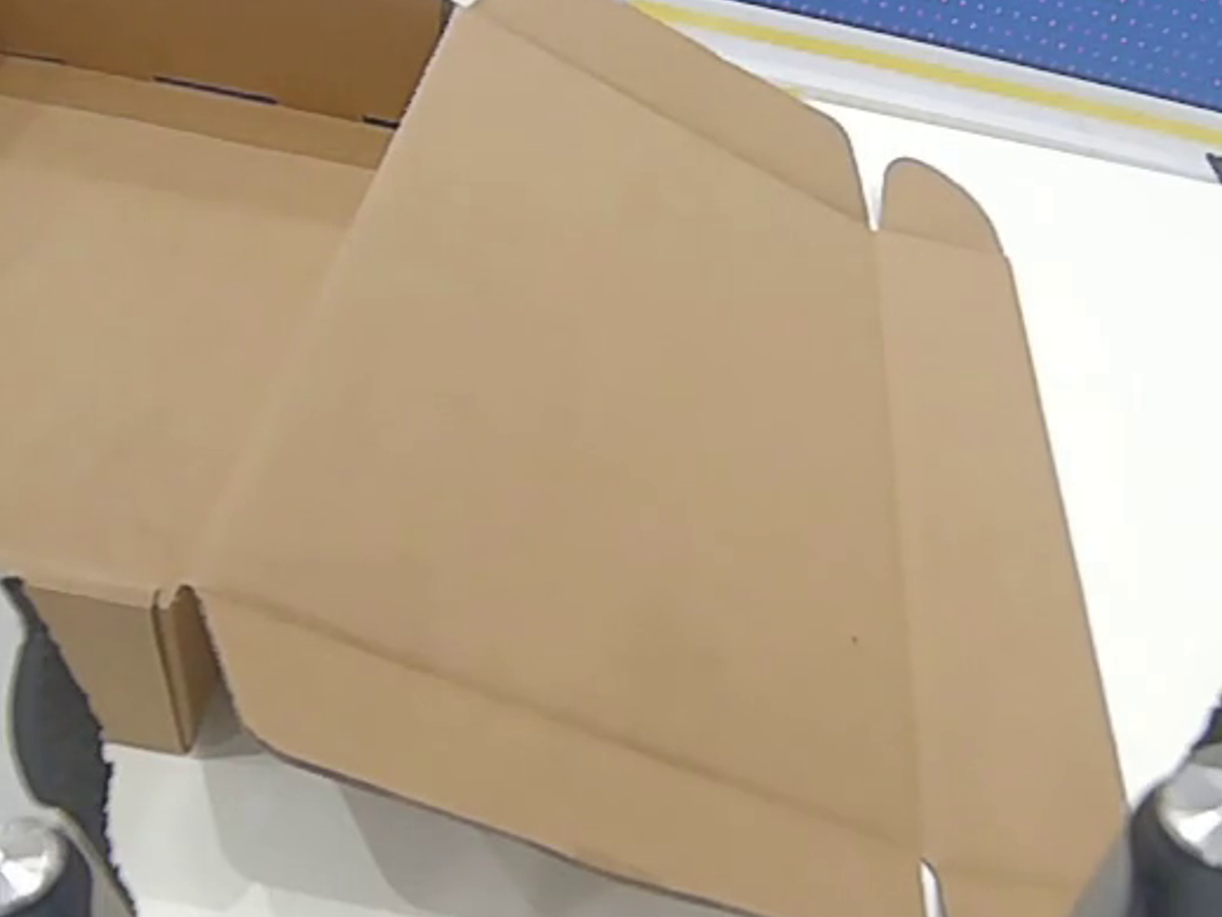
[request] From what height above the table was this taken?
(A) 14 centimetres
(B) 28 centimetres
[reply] B
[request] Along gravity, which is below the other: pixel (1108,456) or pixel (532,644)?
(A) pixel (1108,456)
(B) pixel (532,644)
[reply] A
